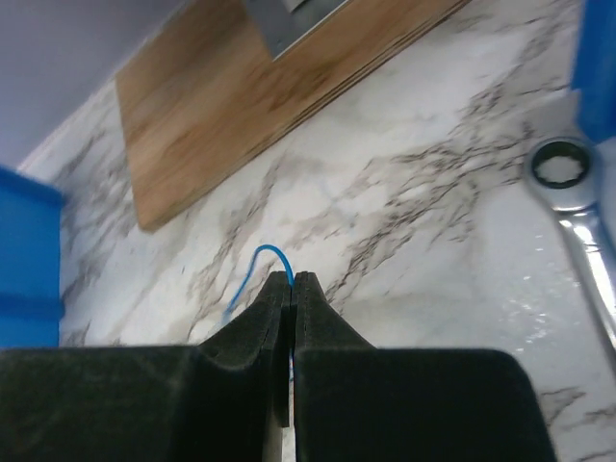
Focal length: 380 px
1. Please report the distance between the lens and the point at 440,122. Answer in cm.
23.4 cm
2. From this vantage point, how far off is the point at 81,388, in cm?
3.2 cm
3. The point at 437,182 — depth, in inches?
8.8 in
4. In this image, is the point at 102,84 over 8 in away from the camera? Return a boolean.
true
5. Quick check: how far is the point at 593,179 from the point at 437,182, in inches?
3.0 in
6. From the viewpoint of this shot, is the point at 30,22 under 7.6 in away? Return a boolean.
false
